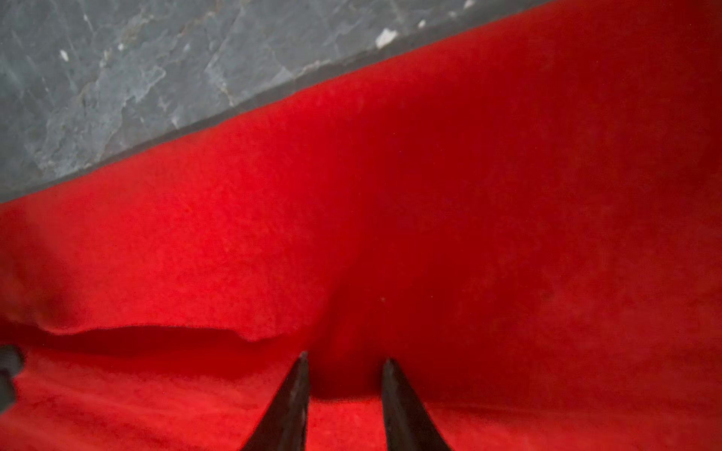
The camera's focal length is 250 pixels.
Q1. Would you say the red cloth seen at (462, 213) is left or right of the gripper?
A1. right

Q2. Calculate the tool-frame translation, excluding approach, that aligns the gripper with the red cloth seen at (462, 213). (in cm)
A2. 3.8 cm to the right / 5.4 cm up

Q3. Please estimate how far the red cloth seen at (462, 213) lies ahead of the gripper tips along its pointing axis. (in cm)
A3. 1.2 cm

